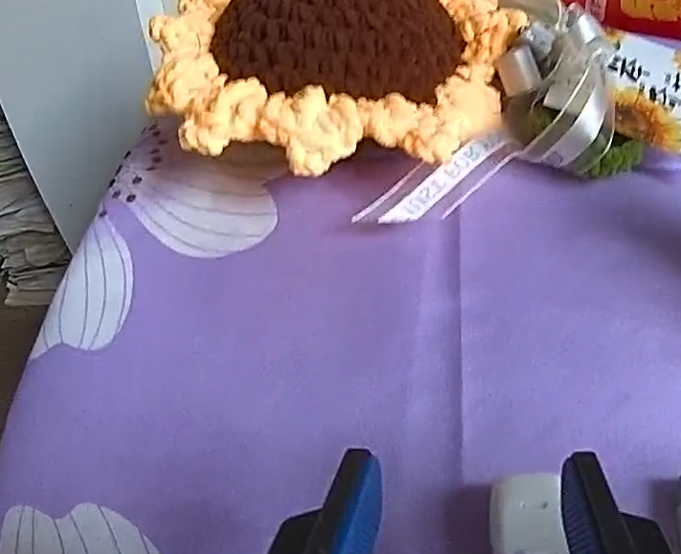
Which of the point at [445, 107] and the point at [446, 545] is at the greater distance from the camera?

the point at [445, 107]

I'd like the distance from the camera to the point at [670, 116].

26.3 centimeters

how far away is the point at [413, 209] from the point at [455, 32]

11.6 centimeters

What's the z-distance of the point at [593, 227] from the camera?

24.7 centimeters

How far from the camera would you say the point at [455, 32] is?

29.3 centimeters

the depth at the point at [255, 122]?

24.6 centimeters

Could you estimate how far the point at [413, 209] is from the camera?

24.6 centimeters

